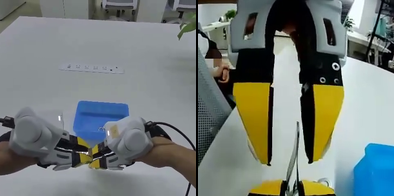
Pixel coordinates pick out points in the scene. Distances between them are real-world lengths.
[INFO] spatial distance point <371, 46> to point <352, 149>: 202.2 cm
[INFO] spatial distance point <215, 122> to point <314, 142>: 20.6 cm
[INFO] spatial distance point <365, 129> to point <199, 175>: 29.7 cm
